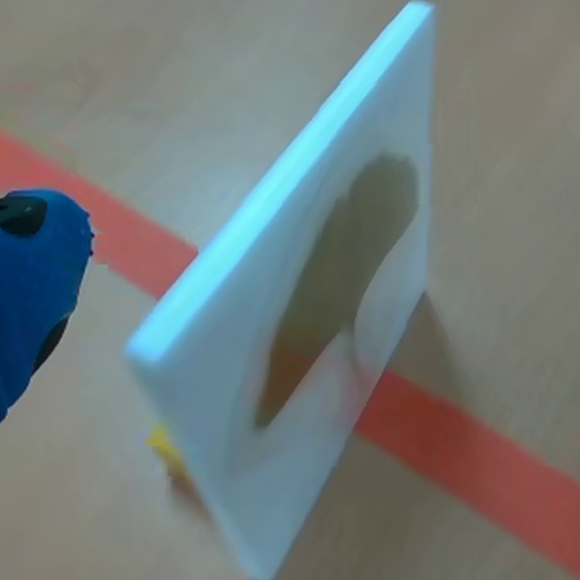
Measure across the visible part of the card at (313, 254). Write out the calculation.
Physical span: about 8.8 cm
Edges: (191, 478), (434, 36)
Span in the image = sqrt((434 - 191)^2 + (478 - 36)^2) = 504 px
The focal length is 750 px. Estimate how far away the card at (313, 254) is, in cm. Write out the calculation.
Depth = focal length * physical span / span in the image = 750 * 8.8 / 504 = 13.1 cm
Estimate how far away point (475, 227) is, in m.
0.22
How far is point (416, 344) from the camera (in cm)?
19.9
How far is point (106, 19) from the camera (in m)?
0.29
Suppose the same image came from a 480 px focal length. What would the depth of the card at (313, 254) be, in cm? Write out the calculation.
Depth = focal length * physical span / span in the image = 480 * 8.8 / 504 = 8.4 cm
